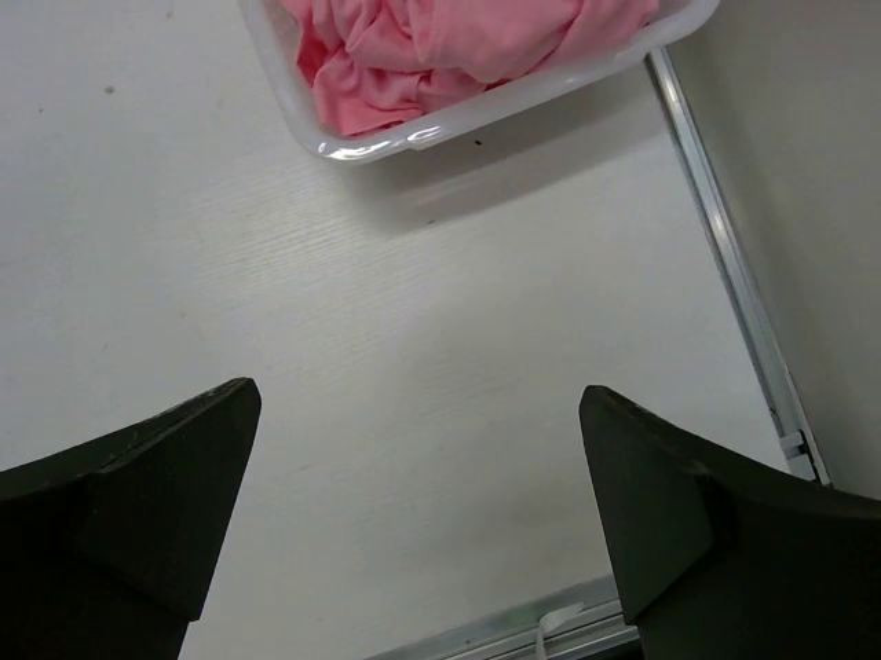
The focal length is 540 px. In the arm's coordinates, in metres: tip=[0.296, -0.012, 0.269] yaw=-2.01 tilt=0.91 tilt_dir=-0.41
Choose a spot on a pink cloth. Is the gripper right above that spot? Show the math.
Pink cloth: pixel (383, 62)
Where the gripper would land: (446, 366)
Offset right in the picture ≈ -0.033 m
Offset up in the picture ≈ 0.168 m
Picture right, in the arm's axes = (cos(yaw), sin(yaw)) = (cos(-2.01), sin(-2.01)) = (-0.425, -0.905)
Picture up, in the arm's axes = (-sin(yaw), cos(yaw)) = (0.905, -0.425)
Move = offset right · picture right + offset up · picture up = -0.033 · (-0.425, -0.905) + 0.168 · (0.905, -0.425) = (0.166, -0.042) m
Target = tip + move = (0.296, -0.012) + (0.166, -0.042) = (0.462, -0.054) m
Distance to move = √(0.166² + (-0.042)²) = 0.171 m
Lined up (within 0.02 m)? 0.171 ≥ 0.02, so no
